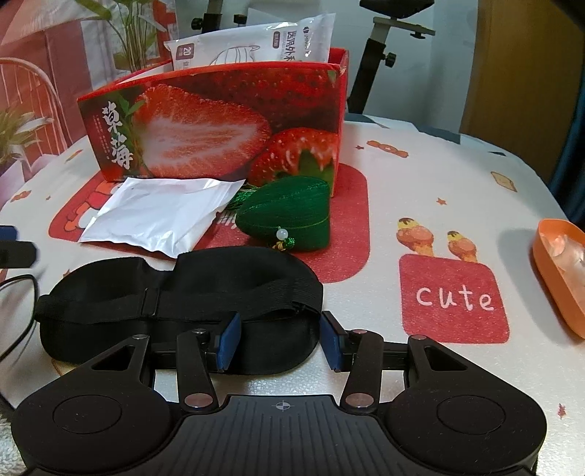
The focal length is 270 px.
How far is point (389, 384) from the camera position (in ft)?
0.449

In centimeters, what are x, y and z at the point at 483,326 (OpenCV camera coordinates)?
(14.8, 5.1, 15.2)

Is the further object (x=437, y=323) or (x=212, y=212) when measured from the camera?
(x=212, y=212)

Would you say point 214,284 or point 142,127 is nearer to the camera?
point 214,284

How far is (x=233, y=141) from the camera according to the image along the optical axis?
0.766 feet

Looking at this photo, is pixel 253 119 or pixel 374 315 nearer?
pixel 374 315

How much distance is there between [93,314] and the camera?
0.151 meters

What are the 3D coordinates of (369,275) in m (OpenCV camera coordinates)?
(0.066, 0.013, 0.194)

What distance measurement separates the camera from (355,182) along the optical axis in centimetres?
27.8

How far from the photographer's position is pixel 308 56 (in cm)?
29.7

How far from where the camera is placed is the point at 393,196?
25.9 centimetres

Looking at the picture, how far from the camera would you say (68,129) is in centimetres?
44.3

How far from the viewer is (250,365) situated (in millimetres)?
134

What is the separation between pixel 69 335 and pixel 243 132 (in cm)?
21.7

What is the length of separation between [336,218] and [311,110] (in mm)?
97

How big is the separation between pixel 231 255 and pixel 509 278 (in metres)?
0.236

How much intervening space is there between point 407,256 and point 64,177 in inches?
20.52

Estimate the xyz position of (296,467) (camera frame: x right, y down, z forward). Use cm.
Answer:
(0.3, 3.7, 3.8)

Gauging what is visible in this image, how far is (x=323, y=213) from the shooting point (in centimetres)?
18.8

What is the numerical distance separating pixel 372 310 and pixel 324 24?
14.00 inches

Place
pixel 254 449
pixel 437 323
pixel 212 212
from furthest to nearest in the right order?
pixel 212 212
pixel 437 323
pixel 254 449

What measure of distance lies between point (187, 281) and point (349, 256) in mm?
121

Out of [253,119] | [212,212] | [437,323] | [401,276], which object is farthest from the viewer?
[212,212]
